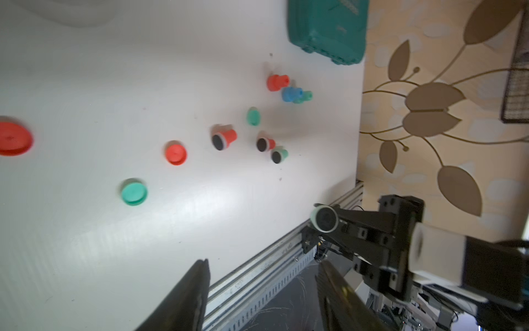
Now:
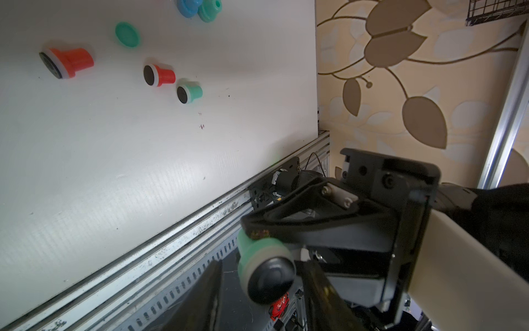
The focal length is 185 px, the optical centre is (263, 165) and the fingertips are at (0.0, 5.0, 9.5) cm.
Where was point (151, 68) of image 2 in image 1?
[265, 140]
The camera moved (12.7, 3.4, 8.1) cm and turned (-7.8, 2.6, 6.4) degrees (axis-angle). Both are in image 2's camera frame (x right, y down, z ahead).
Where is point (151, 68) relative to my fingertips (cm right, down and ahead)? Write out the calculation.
Match in image 1: (265, 140)
Lens distortion: small
Without the rotation = (265, 140) rotated by (7.8, -2.6, -6.4) degrees = (252, 114)
Shift in x = 252 − 151 = 101 px
Pixels from centre = 252 − 263 = -11 px
Depth = (focal length × move right − pixels from centre × move ahead) ÷ shift = (185 × 12.7 − (-11) × 8.1) ÷ 101 = (2349.5 − (-89.1)) ÷ 101 = 2438.6 ÷ 101 = 24.1 cm
Right of the camera ≈ -14.7 cm
Down from the camera ≈ -11.9 cm
From the fingertips = (right, down, depth) − fingertips = (-14.7, -11.9, 24.1) − (0.0, 5.0, 9.5) = (-14.7, -16.9, 14.6) cm
Is that point where the fingertips would close? no
